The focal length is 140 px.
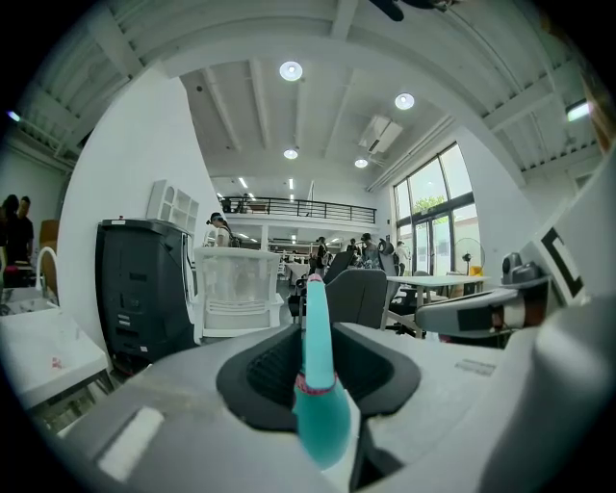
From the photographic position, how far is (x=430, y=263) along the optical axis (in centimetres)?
353.0

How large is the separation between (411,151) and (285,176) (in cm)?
467.8

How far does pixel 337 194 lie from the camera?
588.6 cm

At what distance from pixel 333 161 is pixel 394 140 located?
2.539m

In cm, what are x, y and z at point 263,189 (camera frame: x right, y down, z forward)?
(-241.9, -300.7, 687.9)

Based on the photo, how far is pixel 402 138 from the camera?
365.4 centimetres

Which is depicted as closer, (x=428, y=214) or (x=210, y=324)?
(x=210, y=324)

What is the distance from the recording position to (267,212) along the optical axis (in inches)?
223.31

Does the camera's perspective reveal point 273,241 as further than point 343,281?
Yes

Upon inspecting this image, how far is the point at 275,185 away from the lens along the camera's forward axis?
6546mm

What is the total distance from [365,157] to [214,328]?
642.2 cm

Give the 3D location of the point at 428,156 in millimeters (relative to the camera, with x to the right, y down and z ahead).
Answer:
(3531, -2763, 3212)

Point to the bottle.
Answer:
(316, 385)

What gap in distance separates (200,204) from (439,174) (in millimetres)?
6280

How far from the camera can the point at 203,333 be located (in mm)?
585

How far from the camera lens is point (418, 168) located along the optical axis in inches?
151.07

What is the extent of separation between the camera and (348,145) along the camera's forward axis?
4.603 metres

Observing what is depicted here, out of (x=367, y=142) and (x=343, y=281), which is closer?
(x=343, y=281)
